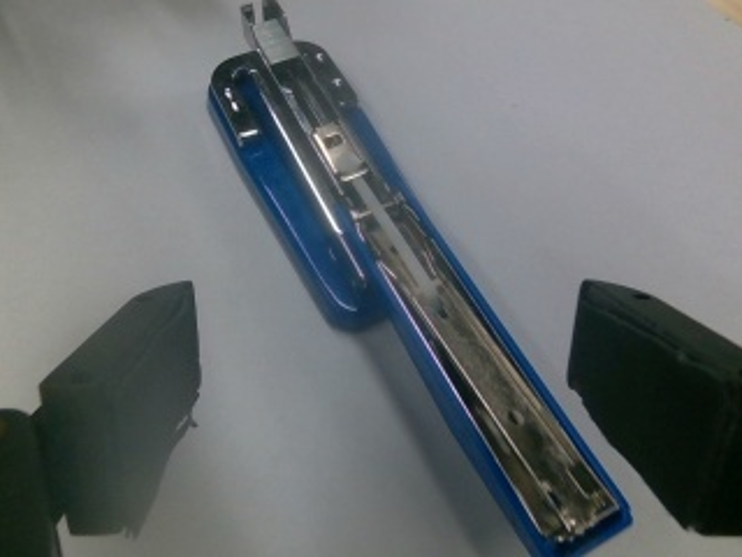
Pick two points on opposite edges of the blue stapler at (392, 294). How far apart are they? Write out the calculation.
Actual span ≈ 4.5 cm
Opposite edges: (341, 328), (452, 255)
Apparent span = √((452 - 341)² + (328 - 255)²) = 133 px
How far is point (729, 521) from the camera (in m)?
0.07
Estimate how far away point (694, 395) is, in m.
0.07
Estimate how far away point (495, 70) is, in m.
0.24
